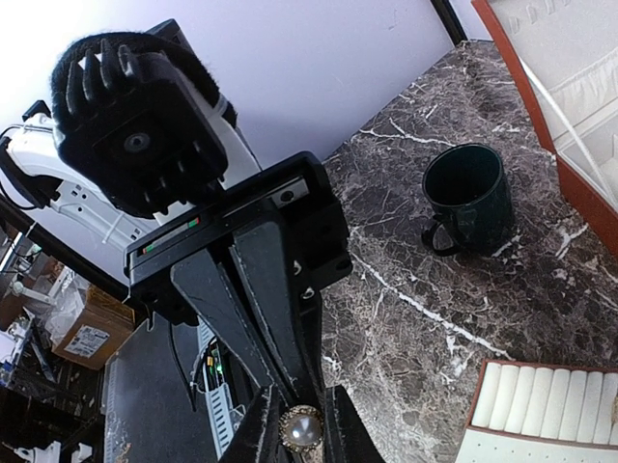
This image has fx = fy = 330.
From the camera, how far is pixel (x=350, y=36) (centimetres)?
It's about 60 cm away.
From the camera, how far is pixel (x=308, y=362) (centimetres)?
It's about 10 cm away.
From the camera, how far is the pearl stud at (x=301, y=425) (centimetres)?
It's about 7 cm away.
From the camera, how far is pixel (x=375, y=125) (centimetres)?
It's about 62 cm away.
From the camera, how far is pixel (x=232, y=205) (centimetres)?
It's about 14 cm away.
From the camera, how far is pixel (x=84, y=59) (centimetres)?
It's about 6 cm away.
